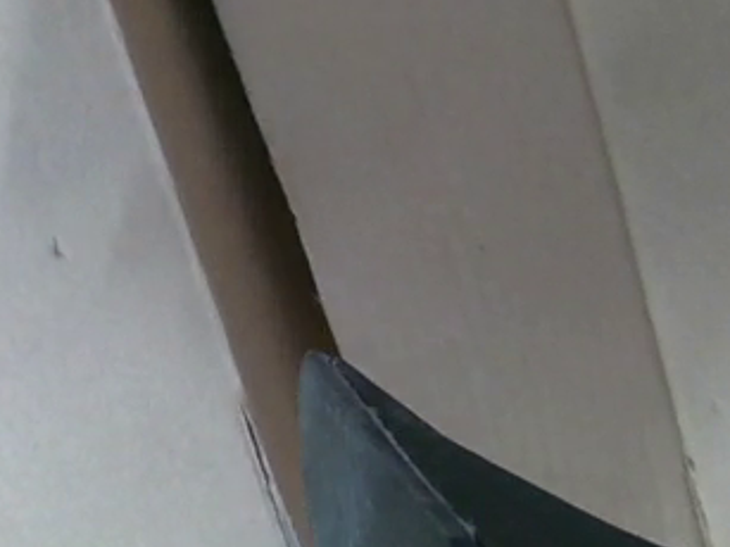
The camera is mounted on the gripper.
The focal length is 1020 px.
pixel (676, 372) camera distance (inches) = 8.6
distance pixel (372, 360) to pixel (60, 267) (inches) = 2.7
distance pixel (488, 429) to pixel (462, 146) (inches) = 2.5
distance from camera to pixel (372, 360) (inches) = 8.5
measured distance pixel (479, 426) to pixel (189, 65) (inches) = 4.1
